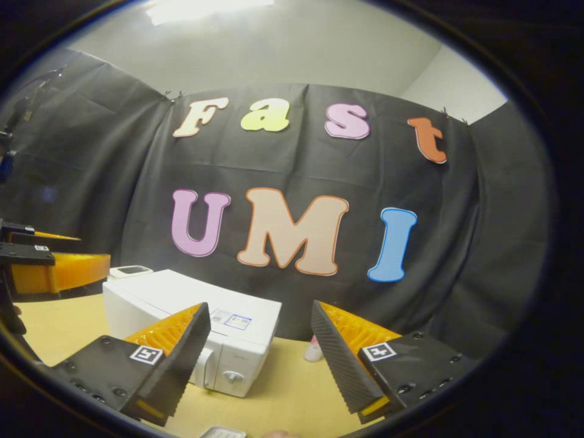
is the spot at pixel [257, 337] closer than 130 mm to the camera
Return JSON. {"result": false}
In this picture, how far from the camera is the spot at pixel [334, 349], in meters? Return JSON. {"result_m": 0.089}
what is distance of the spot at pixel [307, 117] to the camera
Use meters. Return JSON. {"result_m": 0.699}
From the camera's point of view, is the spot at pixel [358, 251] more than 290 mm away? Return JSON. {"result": true}
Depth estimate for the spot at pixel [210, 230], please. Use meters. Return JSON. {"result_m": 0.685}
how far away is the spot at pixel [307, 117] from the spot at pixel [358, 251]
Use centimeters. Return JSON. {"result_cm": 62.4}
